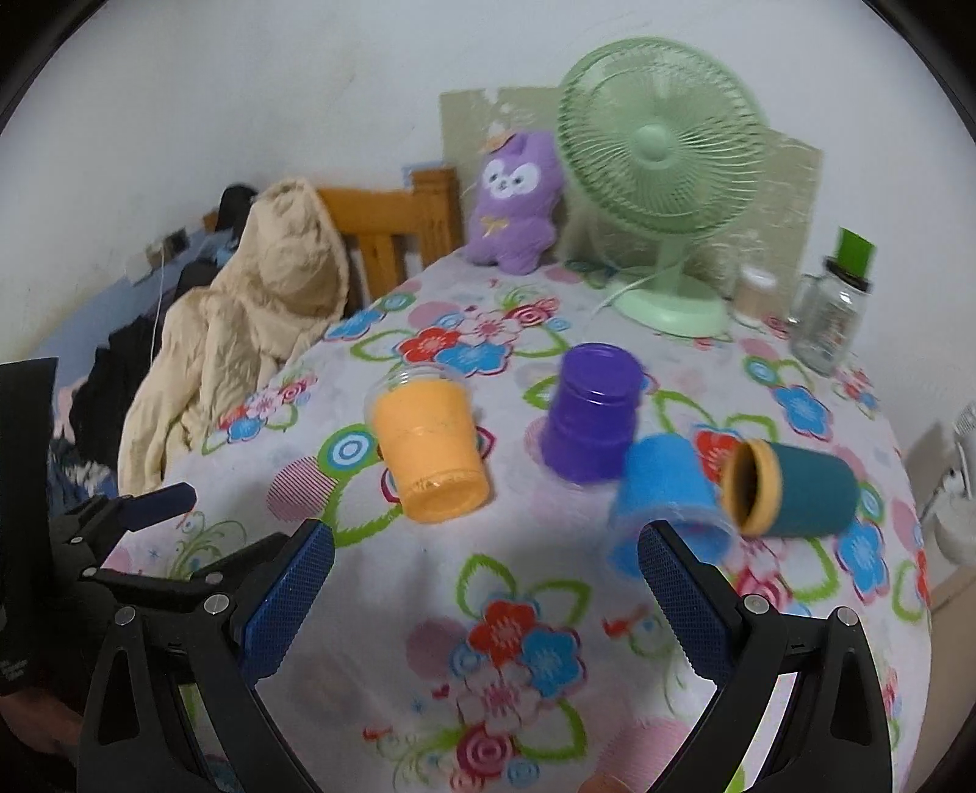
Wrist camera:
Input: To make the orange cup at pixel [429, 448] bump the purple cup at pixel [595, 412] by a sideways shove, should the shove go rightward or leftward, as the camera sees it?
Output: rightward
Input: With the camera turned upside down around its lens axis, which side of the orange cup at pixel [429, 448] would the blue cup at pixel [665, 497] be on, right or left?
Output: left
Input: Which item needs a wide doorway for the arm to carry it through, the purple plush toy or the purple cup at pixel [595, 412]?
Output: the purple plush toy
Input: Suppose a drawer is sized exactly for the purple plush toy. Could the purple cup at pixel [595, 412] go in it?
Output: yes
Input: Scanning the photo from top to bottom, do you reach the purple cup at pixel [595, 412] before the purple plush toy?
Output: no
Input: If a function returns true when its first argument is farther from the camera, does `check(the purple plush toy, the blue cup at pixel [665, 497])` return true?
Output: yes
